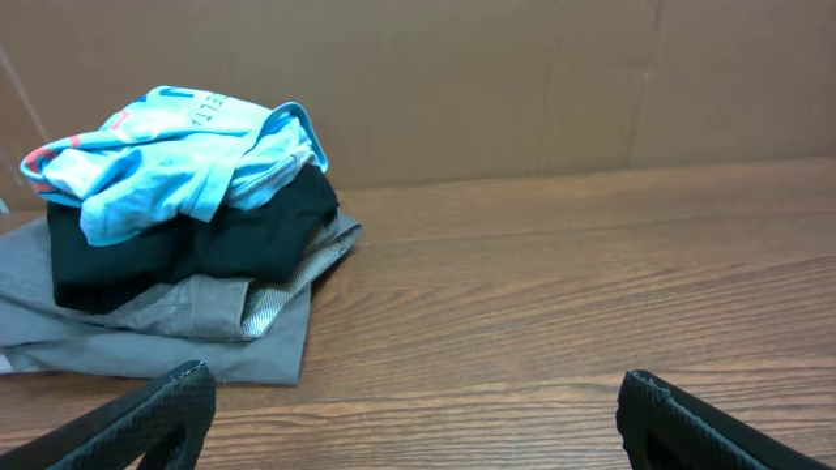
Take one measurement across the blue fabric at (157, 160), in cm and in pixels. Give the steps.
Real size: about 23.2 cm
Edges: (40, 194), (309, 118)
Size in pixels = sqrt((309 - 40)^2 + (194 - 118)^2) = 280 px
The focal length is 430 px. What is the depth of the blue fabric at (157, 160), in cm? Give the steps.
Distance = focal length * real size / size in pixels = 430 * 23.2 / 280 = 35.6 cm
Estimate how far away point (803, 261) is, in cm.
41.5
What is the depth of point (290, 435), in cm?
27.4
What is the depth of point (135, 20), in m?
0.486
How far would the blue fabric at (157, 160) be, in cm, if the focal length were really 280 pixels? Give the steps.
Distance = focal length * real size / size in pixels = 280 * 23.2 / 280 = 23.2 cm
